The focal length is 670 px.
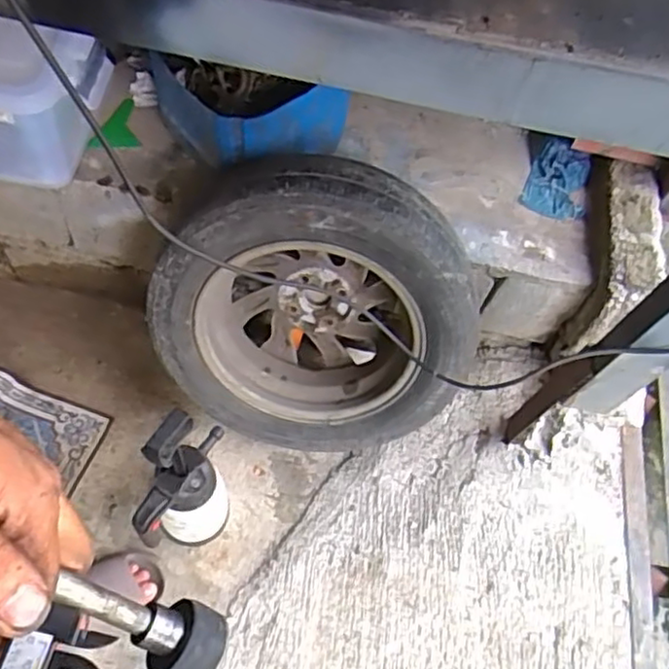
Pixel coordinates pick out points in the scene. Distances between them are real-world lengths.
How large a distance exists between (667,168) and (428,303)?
0.62 metres

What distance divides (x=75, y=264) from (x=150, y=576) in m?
0.66

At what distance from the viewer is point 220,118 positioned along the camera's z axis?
1.02m

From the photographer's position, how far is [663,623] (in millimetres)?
1275

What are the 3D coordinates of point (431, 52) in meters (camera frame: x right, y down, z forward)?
(0.077, -0.225, 0.536)

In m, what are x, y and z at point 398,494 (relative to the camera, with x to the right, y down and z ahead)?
(0.121, 0.302, 1.280)

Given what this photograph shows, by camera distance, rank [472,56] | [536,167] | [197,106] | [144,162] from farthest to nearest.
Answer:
[536,167], [144,162], [197,106], [472,56]

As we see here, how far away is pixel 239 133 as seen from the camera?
103.2 centimetres

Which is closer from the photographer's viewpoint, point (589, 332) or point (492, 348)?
point (589, 332)

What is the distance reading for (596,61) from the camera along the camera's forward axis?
1.728 feet

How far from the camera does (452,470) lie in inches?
50.69

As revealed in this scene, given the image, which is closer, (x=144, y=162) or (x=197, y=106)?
(x=197, y=106)

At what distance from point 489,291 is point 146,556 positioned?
79.0 cm

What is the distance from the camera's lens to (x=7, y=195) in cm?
121.7

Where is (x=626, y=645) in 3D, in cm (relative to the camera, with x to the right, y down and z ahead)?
(46.8, 49.7, 108.2)

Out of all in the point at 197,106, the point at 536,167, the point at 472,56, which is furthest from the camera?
the point at 536,167

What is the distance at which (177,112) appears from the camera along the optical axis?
1124 millimetres

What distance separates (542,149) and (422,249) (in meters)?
0.50

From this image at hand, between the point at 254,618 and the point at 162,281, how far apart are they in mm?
606

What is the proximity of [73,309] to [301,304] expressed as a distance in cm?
55.3

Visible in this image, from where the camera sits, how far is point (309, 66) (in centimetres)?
56.4

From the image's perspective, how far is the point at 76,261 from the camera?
4.500 ft

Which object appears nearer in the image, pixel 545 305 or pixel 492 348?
pixel 545 305
